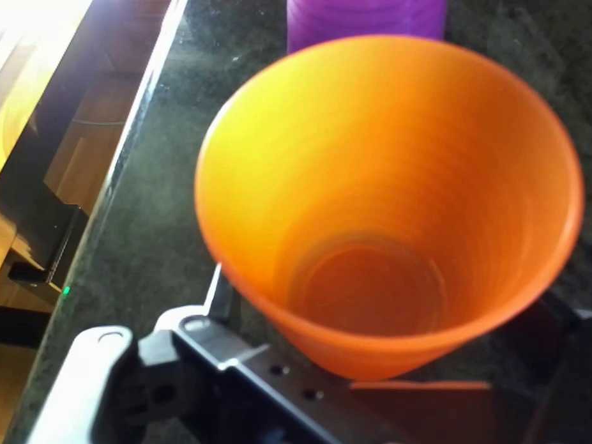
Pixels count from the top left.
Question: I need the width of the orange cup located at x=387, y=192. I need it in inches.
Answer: 2.9

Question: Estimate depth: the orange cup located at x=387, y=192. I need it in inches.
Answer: 6.2

